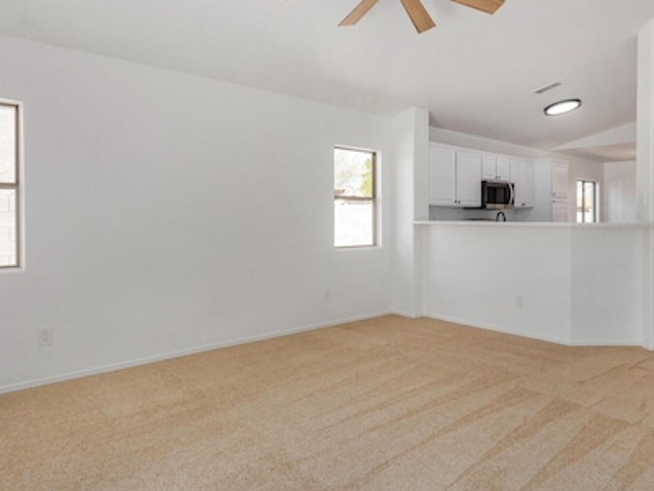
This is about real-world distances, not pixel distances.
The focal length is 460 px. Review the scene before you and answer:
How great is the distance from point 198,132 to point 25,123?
1247 mm

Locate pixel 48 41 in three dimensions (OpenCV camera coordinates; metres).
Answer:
(-2.01, -1.51, 3.60)

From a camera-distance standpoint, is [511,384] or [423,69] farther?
[423,69]

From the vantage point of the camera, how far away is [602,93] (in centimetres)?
497

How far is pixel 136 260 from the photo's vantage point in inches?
162

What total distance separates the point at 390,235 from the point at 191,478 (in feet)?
12.8

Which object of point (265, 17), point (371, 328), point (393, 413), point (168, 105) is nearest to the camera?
point (393, 413)

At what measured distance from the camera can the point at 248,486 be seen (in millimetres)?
2247

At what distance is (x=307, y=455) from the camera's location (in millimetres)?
2476

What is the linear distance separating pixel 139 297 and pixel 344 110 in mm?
2908

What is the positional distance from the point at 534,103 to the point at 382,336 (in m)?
3.36

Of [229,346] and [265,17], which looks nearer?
[265,17]

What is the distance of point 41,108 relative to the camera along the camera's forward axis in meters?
3.64

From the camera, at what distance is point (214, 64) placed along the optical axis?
4139 millimetres

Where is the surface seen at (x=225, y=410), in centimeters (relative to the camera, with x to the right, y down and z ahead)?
(-62, 104, 314)

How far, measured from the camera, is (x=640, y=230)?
3.94 metres

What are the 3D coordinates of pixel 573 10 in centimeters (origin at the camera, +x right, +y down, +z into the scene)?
(198, -189, 335)

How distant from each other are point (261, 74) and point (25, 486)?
3457mm

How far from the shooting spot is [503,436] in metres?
2.50

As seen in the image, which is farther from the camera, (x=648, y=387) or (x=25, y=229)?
(x=25, y=229)

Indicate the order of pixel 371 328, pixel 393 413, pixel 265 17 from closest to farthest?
1. pixel 393 413
2. pixel 265 17
3. pixel 371 328

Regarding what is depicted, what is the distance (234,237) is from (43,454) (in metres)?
2.31

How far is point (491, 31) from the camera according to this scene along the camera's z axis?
12.2 ft
